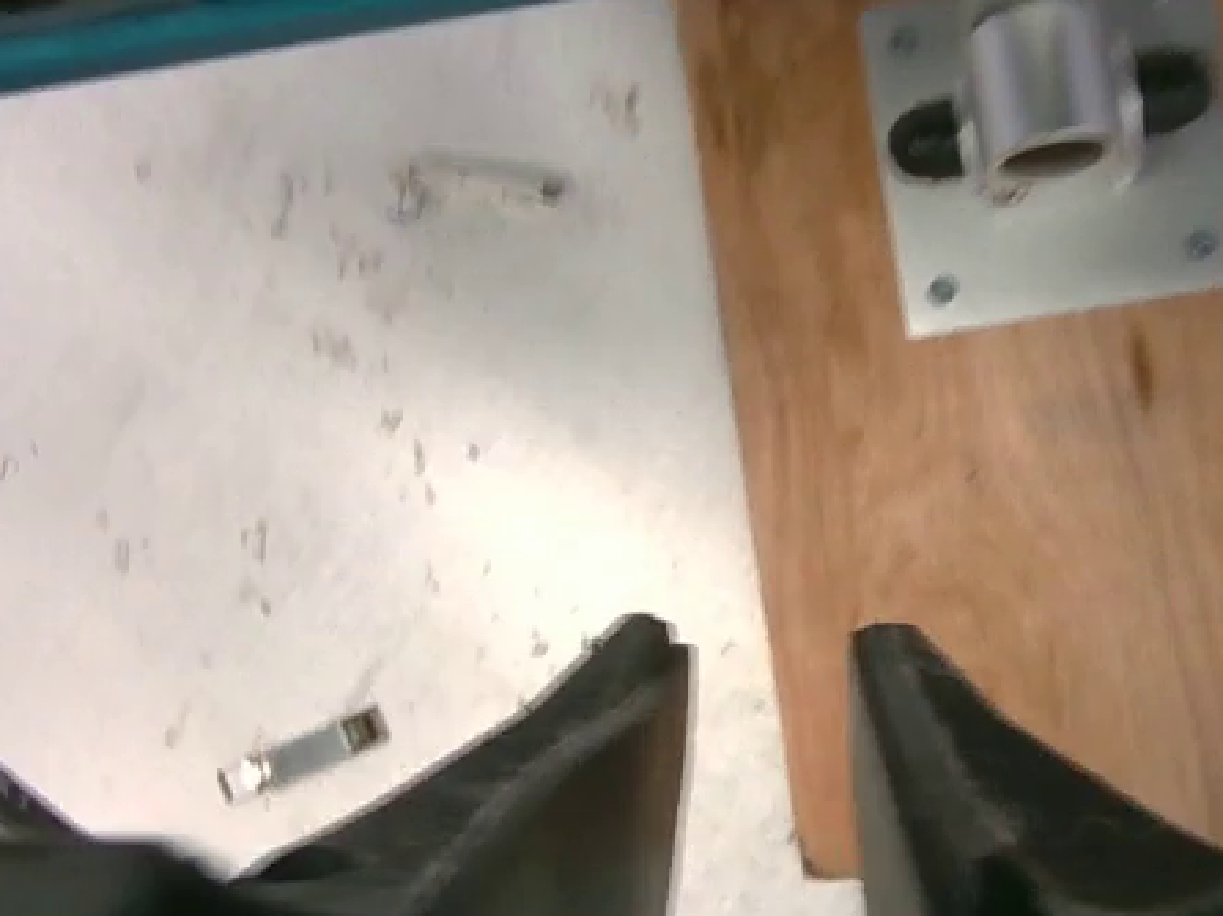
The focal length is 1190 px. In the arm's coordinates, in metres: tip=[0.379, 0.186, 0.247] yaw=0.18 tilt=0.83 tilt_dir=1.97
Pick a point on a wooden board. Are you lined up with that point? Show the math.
Wooden board: pixel (1164, 495)
Where the gripper would land if lowered straight down: (945, 499)
Error right in the image ≈ 0.065 m
Error up in the image ≈ 0.002 m
Image right, in the arm's axes = (cos(yaw), sin(yaw)) = (cos(0.18), sin(0.18)) = (0.984, 0.179)
Image up, in the arm's axes = (-sin(yaw), cos(yaw)) = (-0.179, 0.984)
Move = error right × image right + error up × image up = 0.065 × (0.984, 0.179) + 0.002 × (-0.179, 0.984) = (0.064, 0.014) m
Target = tip + move = (0.379, 0.186) + (0.064, 0.014) = (0.443, 0.200) m
Length of the move = √(0.064² + 0.014²) = 0.066 m
Lined up (within 0.02 m)? 0.066 ≥ 0.02, so no
